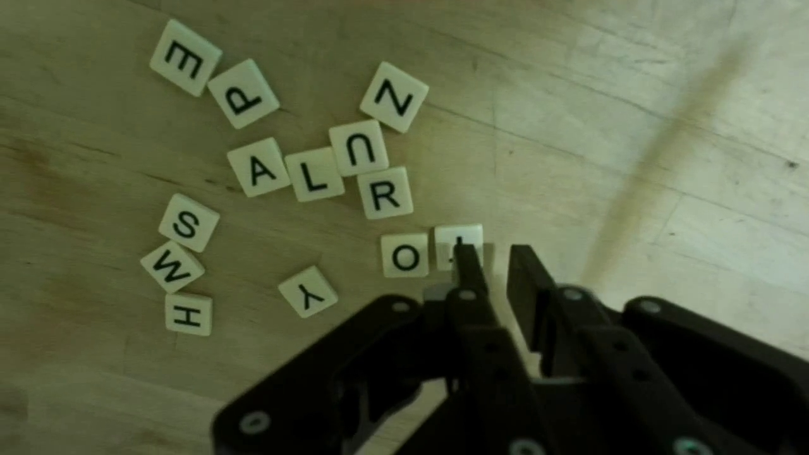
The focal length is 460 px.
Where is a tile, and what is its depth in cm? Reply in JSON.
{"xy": [186, 55], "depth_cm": 15.9}
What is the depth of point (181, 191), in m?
0.181
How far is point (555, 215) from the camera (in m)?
0.182
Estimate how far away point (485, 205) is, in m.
0.181
